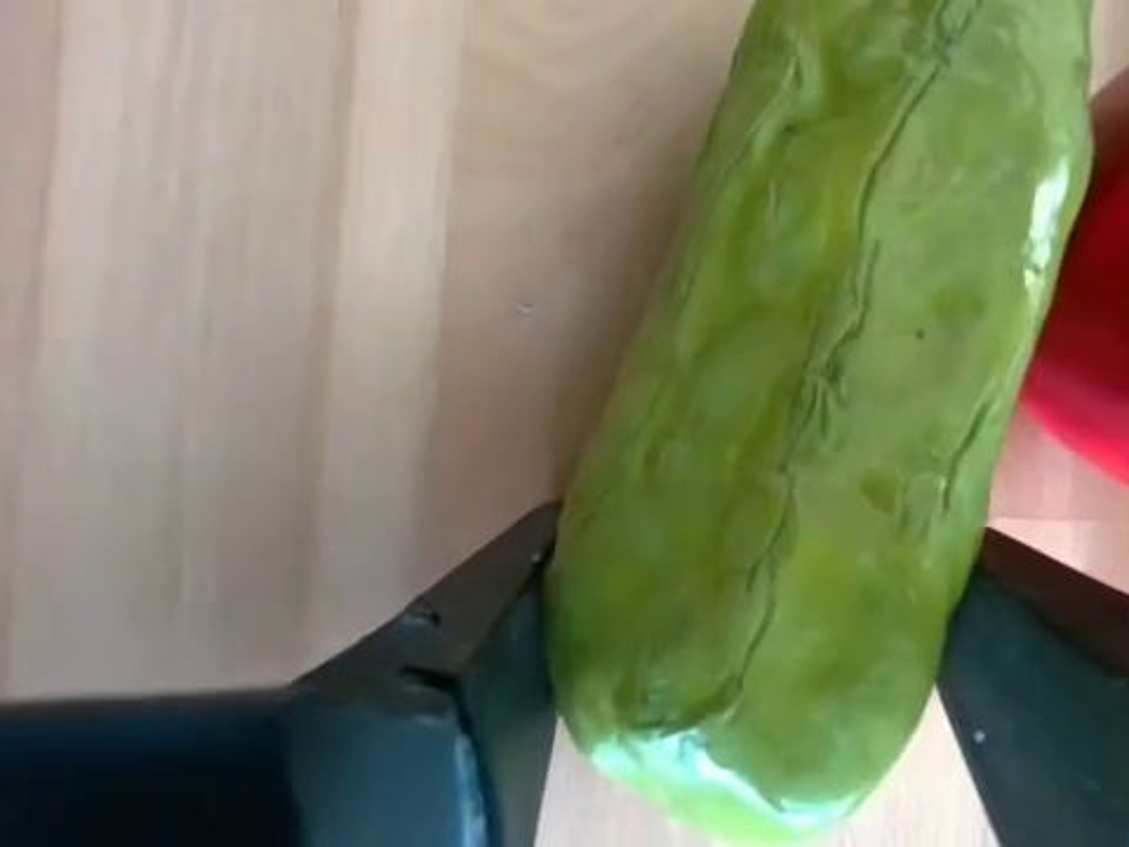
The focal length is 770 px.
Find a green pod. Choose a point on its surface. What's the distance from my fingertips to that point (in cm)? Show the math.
Where the fingertips would meet: pixel (739, 553), depth ≈ 10.9 cm
Green pod: pixel (775, 514), depth ≈ 7.7 cm
Ahead = object depth - fingertip depth = 7.7 - 10.9 = -3.2 cm
Right of the fingertips ≈ 0.0 cm
Down from the fingertips ≈ -0.9 cm
Total distance = √(ahead² + right² + down²) = √((-3.2)² + 0.0² + (-0.9)²) = 3.3 cm
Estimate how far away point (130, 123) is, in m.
0.092
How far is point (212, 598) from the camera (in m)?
0.095
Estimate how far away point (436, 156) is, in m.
0.103
